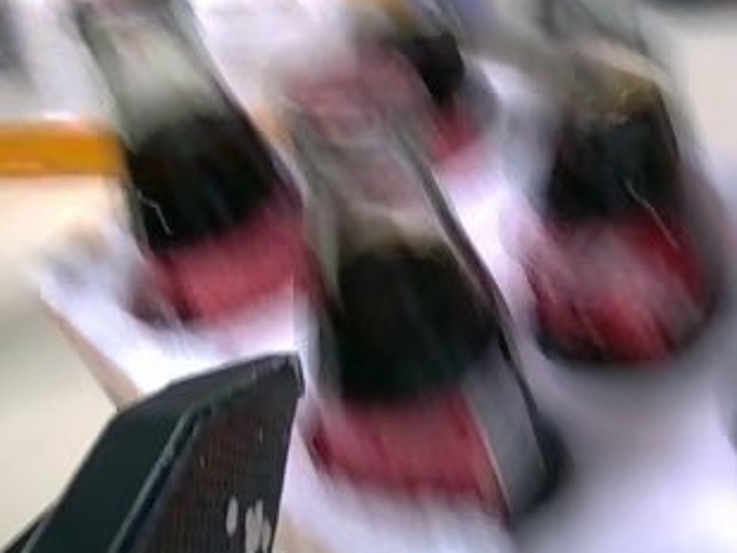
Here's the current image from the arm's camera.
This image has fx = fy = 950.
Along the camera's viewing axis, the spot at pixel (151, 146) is 0.259m out.
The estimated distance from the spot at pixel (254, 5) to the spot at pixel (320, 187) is 0.287m.
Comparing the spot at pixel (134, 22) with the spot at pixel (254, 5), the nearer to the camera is the spot at pixel (134, 22).
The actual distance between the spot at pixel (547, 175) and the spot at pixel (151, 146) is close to 0.105m.
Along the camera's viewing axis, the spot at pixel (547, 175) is 0.242m out.
